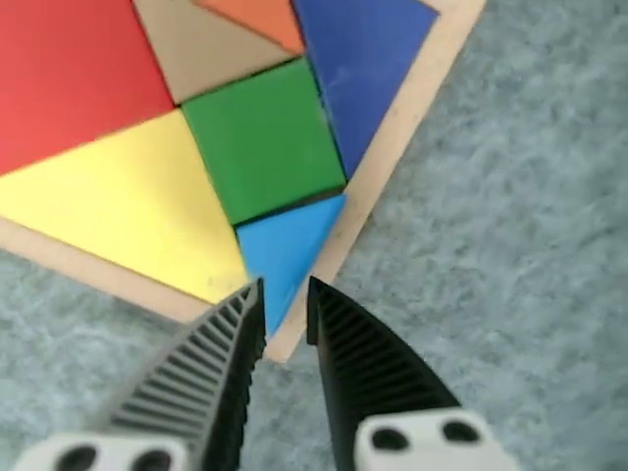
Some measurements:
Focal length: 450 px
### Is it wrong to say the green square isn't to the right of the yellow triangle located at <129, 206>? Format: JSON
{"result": "yes"}

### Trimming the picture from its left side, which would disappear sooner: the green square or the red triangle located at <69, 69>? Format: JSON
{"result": "the red triangle"}

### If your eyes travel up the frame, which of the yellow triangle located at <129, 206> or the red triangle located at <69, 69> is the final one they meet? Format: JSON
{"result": "the red triangle"}

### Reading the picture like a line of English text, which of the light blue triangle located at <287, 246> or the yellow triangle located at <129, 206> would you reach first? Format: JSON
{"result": "the yellow triangle"}

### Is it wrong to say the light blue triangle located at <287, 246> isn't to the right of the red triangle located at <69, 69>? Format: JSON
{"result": "yes"}

